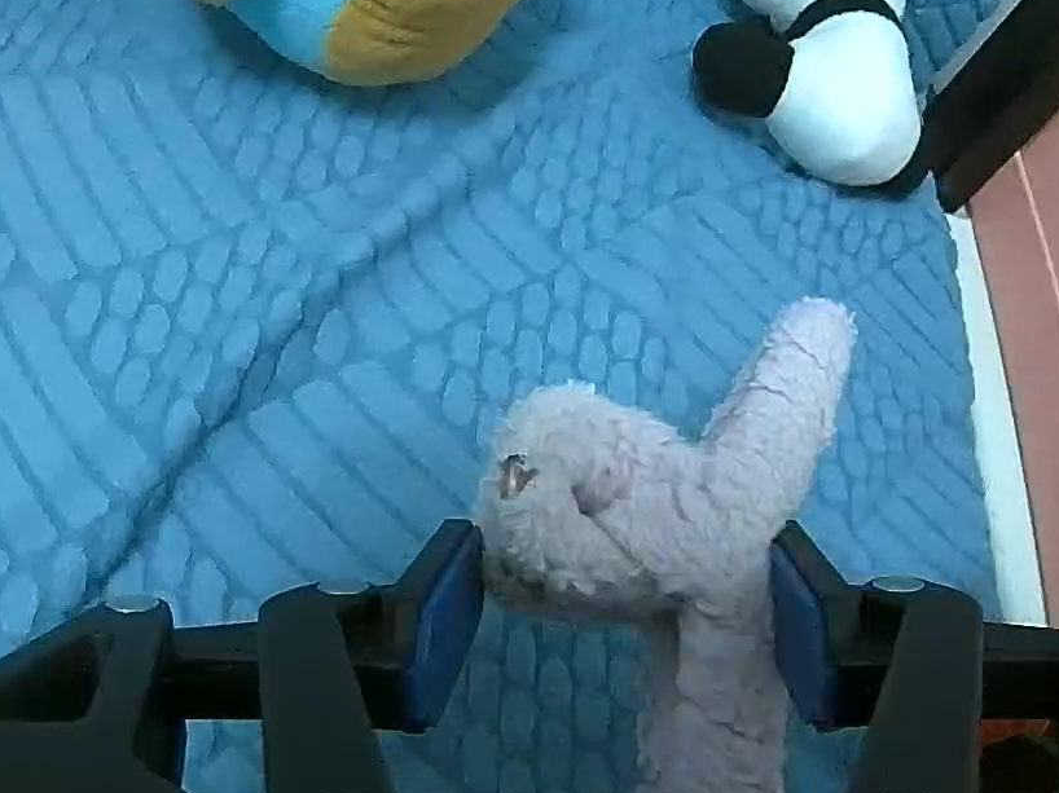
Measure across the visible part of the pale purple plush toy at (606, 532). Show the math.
Physical span ≈ 4.5 cm
Edges: (472, 512), (772, 557)
Span in pixels = sqrt((772 - 472)^2 + (557 - 512)^2) = 303 px
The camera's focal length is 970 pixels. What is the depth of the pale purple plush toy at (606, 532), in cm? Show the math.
Distance = focal length * physical span / span in pixels = 970 * 4.5 / 303 = 14.4 cm
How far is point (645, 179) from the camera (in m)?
0.313
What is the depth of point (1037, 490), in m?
0.324
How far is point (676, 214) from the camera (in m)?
0.309
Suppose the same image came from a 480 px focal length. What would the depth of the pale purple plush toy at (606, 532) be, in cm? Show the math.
Distance = focal length * physical span / span in pixels = 480 * 4.5 / 303 = 7.1 cm
